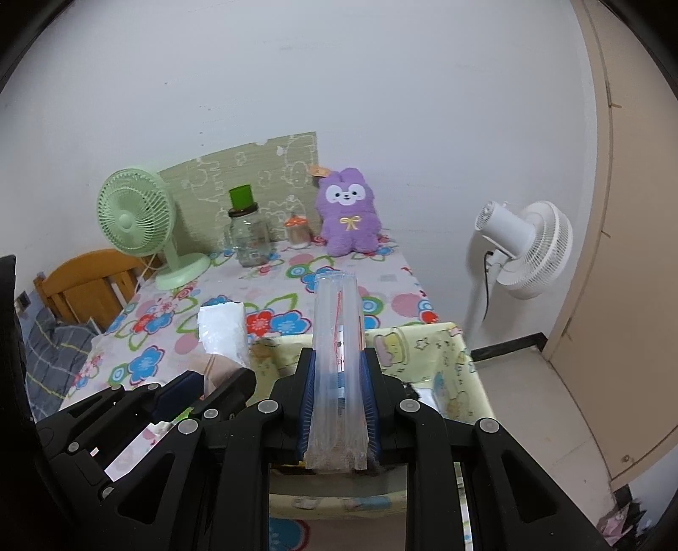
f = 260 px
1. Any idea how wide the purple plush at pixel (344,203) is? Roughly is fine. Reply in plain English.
Roughly 0.12 m.
